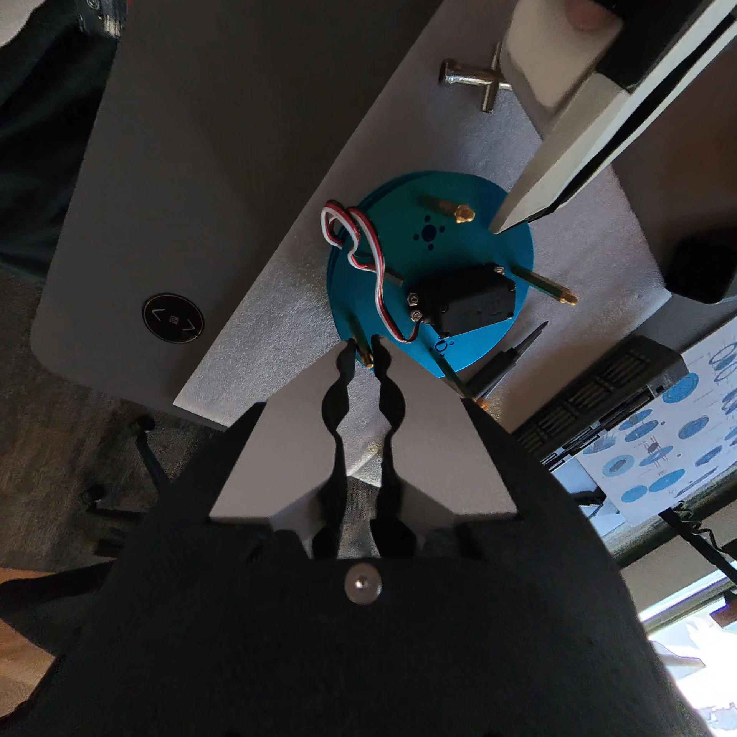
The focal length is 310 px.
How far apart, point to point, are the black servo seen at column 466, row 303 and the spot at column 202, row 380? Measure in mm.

Somewhere around 186 millimetres.

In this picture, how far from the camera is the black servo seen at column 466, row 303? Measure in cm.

About 14.9 centimetres from the camera.

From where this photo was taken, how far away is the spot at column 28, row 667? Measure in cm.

Roughly 169.9 centimetres from the viewpoint.

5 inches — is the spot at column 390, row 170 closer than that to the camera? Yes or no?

No

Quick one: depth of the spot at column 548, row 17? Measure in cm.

About 11.3 centimetres.

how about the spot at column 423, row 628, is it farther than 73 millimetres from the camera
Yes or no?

No

